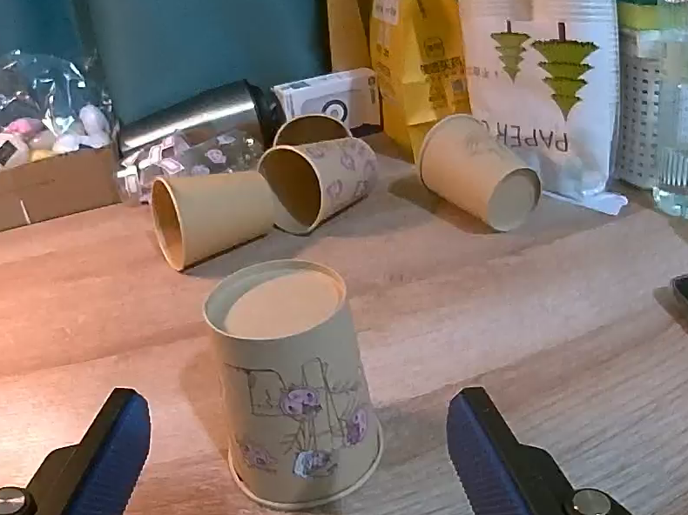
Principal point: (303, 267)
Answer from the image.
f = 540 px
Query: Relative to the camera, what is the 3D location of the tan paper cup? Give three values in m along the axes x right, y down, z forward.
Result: (-0.002, 0.049, 0.184)
